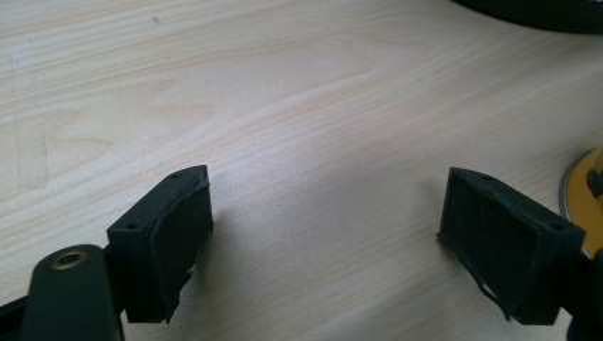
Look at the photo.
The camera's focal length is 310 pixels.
<question>distance camera the spot at pixel column 342, row 276
No need to be exact.</question>
<answer>11 centimeters</answer>
<question>How far would I have to move to get from the spot at pixel column 342, row 276 to the spot at pixel column 434, row 203 in a straight line? No need to be exact.</question>
<answer>5 centimeters</answer>
<question>Estimate the distance from the camera to the spot at pixel column 351, row 306. No need to be exact.</question>
<answer>11 centimeters</answer>
<question>What depth would a depth sensor at the camera report for the spot at pixel column 434, row 203? No need to be exact.</question>
<answer>12 centimeters</answer>
